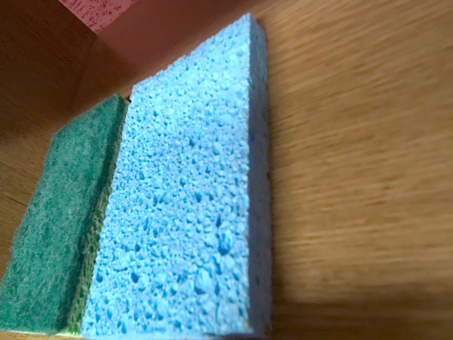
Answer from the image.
(1) When you look at this picture and think about how far things are from the camera, which would you say is nearer, the green sponge at (48, 277) or the blue sponge at (182, 277)? Return JSON.
Solution: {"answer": "blue sponge"}
(2) real length of the blue sponge at (182, 277) (centimeters)? Return JSON.
Solution: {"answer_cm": 11.4}
(3) Give the 3D distance separating the blue sponge at (182, 277) and the green sponge at (48, 277). Use centimeters. Return JSON.
Solution: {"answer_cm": 7.7}
